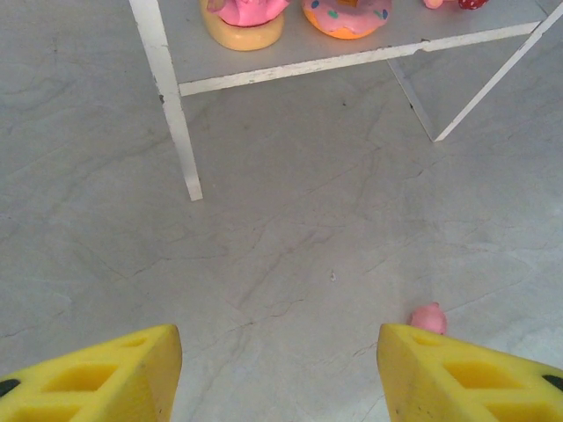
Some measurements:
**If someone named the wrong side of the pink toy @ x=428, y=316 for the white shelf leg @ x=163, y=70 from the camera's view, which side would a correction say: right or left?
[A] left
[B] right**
[A] left

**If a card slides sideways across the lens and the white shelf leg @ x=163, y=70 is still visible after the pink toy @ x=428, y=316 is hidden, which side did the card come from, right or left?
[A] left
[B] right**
[B] right

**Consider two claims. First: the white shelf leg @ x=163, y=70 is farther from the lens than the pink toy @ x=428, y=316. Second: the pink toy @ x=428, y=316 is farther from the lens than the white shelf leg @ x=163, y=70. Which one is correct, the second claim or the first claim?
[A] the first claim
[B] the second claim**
[B] the second claim

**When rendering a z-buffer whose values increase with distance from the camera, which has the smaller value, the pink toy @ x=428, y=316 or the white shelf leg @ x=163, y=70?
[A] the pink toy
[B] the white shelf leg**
[B] the white shelf leg

